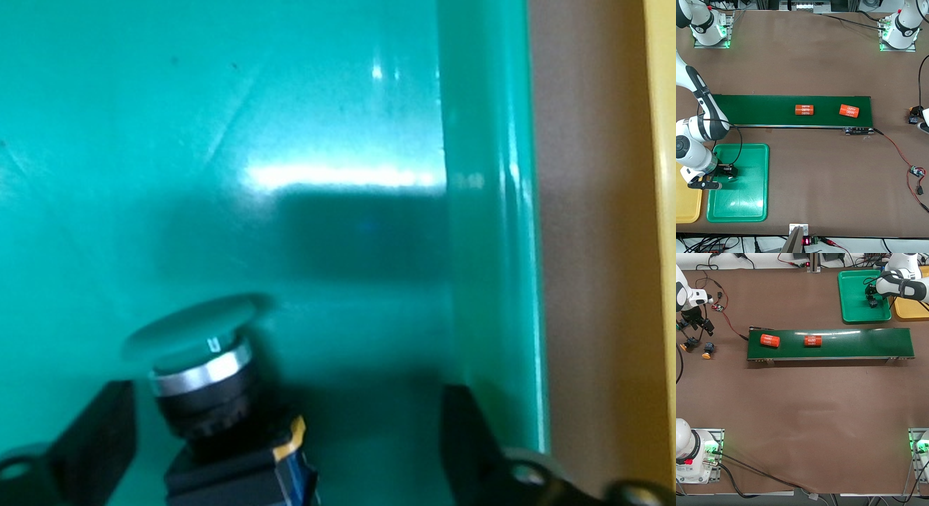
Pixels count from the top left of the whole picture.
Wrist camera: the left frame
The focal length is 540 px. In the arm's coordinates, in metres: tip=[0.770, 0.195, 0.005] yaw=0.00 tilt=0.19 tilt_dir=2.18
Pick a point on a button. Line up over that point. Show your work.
Button: at (207, 348)
Where the gripper would land: (293, 400)
Offset right in the picture ~ -0.021 m
Offset up in the picture ~ 0.020 m
Picture right, in the arm's axes = (cos(yaw), sin(yaw)) = (cos(0.00), sin(0.00)) = (1.000, 0.000)
Picture up, in the arm's axes = (-sin(yaw), cos(yaw)) = (0.000, 1.000)
Move = offset right * picture right + offset up * picture up = -0.021 * (1.000, 0.000) + 0.020 * (0.000, 1.000) = (-0.021, 0.020) m
Target = tip + move = (0.770, 0.195) + (-0.021, 0.020) = (0.749, 0.215) m
Distance to move = sqrt((-0.021)**2 + 0.020**2) = 0.029 m
Lined up before moving (within 0.02 m)? 0.029 >= 0.02, so no
